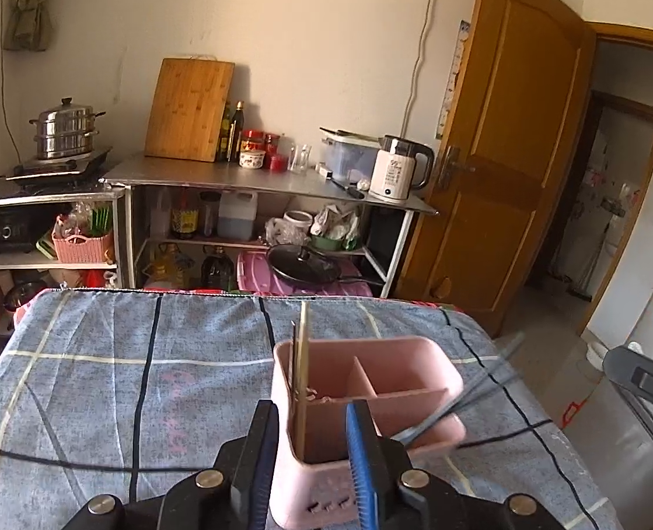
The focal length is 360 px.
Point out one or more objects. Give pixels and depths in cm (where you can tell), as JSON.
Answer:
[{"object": "wooden chopstick", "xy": [303, 365]}, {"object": "blue checked cloth", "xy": [116, 376], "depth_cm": 35.3}, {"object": "pink divided utensil holder", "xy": [367, 376]}, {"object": "kettle", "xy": [399, 175], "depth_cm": 124.8}, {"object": "wooden door", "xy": [501, 143], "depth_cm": 138.3}]

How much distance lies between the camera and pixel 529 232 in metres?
1.664

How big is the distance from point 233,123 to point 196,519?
1.525m

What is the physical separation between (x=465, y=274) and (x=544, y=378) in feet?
2.818

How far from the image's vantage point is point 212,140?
1.369 meters

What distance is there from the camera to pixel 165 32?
3.843 ft

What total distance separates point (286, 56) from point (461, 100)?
0.741 meters

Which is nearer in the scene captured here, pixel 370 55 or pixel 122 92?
pixel 122 92

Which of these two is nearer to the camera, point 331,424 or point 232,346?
point 331,424

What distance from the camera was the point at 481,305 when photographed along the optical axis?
1.822m

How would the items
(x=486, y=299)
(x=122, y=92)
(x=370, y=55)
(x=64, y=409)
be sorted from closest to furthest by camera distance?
1. (x=64, y=409)
2. (x=122, y=92)
3. (x=370, y=55)
4. (x=486, y=299)

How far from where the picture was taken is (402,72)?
1.503 m

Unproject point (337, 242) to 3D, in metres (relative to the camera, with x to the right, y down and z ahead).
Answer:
(0.047, -0.103, 1.625)

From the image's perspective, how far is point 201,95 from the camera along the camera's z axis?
1296 mm

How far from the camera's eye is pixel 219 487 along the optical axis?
69 mm

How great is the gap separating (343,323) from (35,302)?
496 millimetres

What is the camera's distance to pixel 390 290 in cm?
161.5

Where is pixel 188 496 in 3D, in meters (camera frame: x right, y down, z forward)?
(-0.031, 0.051, 0.064)
